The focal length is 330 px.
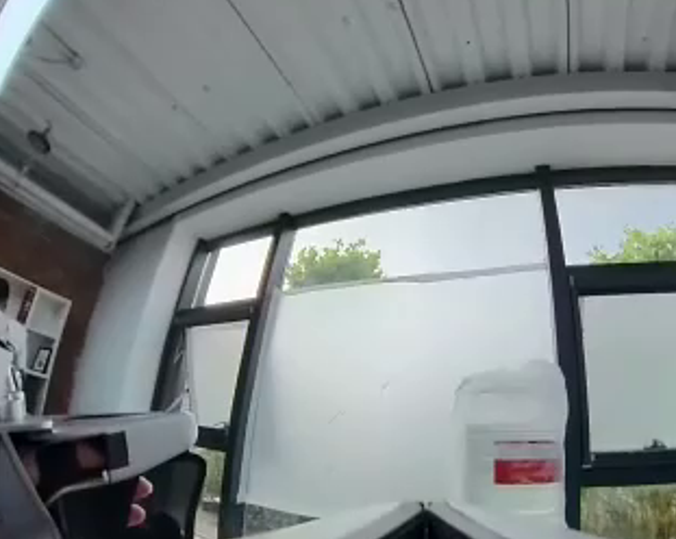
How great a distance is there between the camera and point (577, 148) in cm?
142.3

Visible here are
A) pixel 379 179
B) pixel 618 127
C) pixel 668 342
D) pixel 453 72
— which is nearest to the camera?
pixel 668 342

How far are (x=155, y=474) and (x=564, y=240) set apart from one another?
2212 millimetres

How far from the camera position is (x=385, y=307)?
172.9 cm

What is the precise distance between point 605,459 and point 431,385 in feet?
2.679

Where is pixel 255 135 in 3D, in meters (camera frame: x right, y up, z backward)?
(-0.562, 0.892, -2.262)

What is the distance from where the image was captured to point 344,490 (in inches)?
52.88

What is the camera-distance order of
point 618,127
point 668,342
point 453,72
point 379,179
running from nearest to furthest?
point 668,342 < point 618,127 < point 453,72 < point 379,179

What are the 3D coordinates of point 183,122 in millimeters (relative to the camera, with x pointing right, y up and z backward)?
(-1050, 1001, -2228)

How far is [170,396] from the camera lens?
2295mm

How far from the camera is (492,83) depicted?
1.569 metres

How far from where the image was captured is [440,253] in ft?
5.679

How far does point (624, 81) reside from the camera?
47.39 inches

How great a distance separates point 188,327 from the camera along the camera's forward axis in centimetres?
251.8

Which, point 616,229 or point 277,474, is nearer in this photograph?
point 616,229

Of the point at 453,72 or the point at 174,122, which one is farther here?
the point at 174,122

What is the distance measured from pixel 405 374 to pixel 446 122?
131.5 cm

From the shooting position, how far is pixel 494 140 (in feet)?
5.080

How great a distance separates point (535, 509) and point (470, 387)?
12.60 inches

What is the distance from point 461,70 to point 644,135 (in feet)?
3.214

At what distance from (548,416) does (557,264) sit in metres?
0.943

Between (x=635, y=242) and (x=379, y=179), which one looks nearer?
(x=635, y=242)

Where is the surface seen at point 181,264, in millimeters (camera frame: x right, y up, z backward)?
(-1268, 76, -2713)
